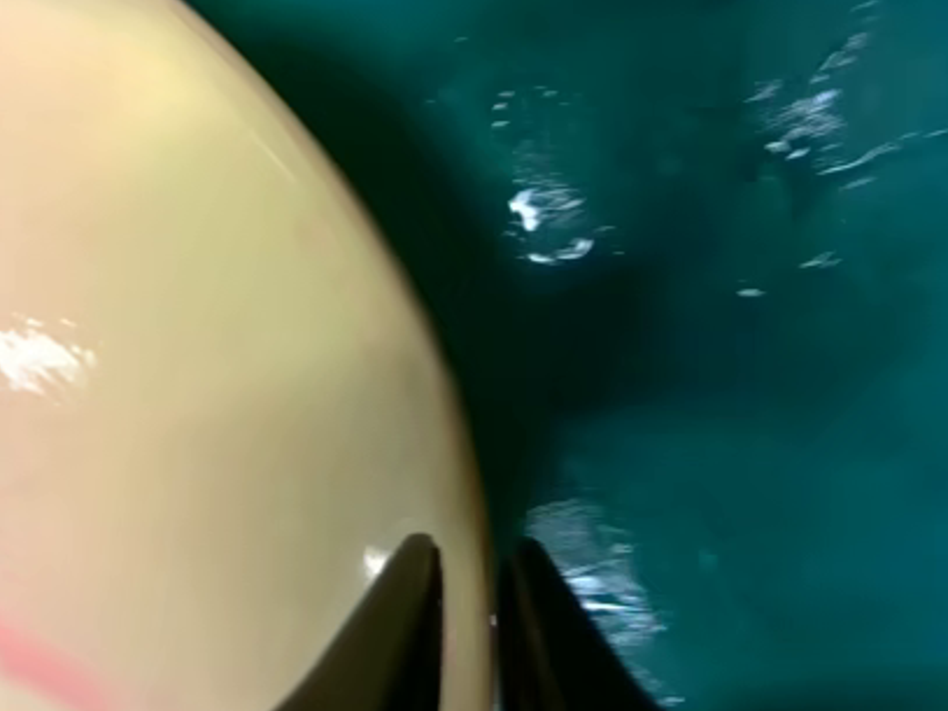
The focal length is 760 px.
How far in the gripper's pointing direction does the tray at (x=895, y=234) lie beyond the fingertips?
2.5 centimeters.
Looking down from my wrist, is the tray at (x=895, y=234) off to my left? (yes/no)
No.
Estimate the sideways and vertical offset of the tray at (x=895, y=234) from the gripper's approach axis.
Right 5.8 centimeters and up 3.7 centimeters.
